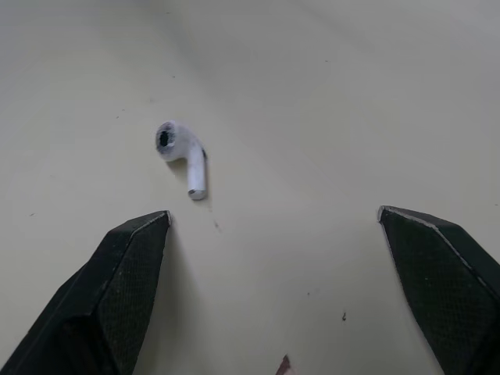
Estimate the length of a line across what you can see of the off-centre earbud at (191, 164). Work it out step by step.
Real size: about 2.7 cm
Edges: (162, 124), (207, 186)
Size in the image = sqrt((207 - 162)^2 + (186 - 124)^2) = 77 px
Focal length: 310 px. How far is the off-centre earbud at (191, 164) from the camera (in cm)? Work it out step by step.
Depth = focal length * real size / size in the image = 310 * 2.7 / 77 = 10.9 cm
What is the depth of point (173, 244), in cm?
10.2
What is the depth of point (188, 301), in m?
0.09
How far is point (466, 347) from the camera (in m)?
0.06
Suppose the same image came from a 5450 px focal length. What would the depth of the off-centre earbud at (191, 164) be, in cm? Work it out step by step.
Depth = focal length * real size / size in the image = 5450 * 2.7 / 77 = 191.1 cm
